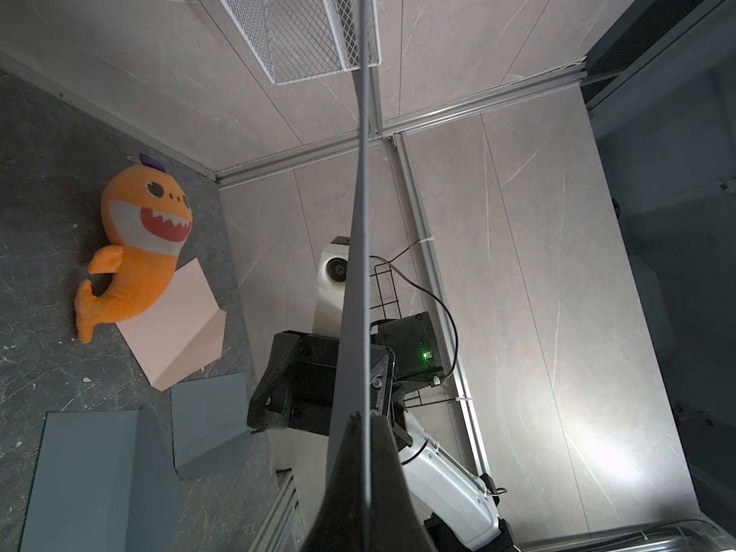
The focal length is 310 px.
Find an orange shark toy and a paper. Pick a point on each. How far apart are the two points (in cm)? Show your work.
Orange shark toy: pixel (145, 205), depth ≈ 40.4 cm
Paper: pixel (173, 336), depth ≈ 50.2 cm
Difference across the image ≈ 18.3 cm
Depth difference = 50.2 - 40.4 = 9.8 cm
Total distance = √(difference across the image² + depth difference²) = √(18.3² + 9.8²) = 20.8 cm
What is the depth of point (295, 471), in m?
0.81
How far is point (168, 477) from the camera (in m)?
0.43
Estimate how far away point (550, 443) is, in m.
0.74
